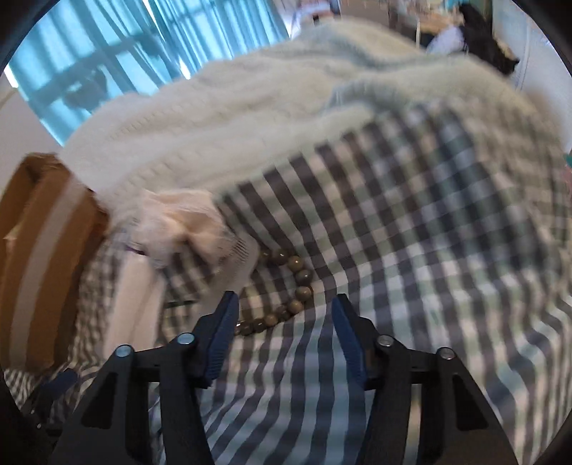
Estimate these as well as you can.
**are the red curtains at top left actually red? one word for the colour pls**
Blue

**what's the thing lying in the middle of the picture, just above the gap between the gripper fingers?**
a string of brown beads

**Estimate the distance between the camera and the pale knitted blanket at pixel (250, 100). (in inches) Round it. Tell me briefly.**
Its depth is about 11 in.

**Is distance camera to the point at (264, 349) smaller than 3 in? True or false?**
False.

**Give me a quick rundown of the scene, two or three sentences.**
The black gripper is over a rumpled dark-and-light patterned cover, with a cream blanket bunched up behind it. A few small items lie on the cover, including a string of beads and some whitish objects. There's a brown box at the left edge and curtains in the background.

